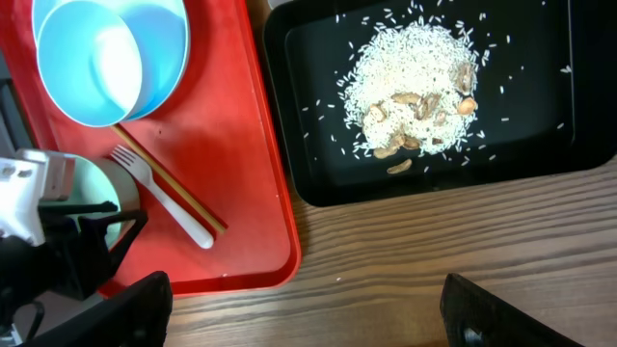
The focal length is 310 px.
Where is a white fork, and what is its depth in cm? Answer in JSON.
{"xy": [131, 162], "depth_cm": 36.9}
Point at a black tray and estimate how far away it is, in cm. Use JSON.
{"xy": [551, 97], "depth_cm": 27.9}
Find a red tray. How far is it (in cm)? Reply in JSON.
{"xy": [206, 135], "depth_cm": 34.9}
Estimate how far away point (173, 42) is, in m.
0.32
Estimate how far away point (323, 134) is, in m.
0.33
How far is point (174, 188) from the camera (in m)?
0.37
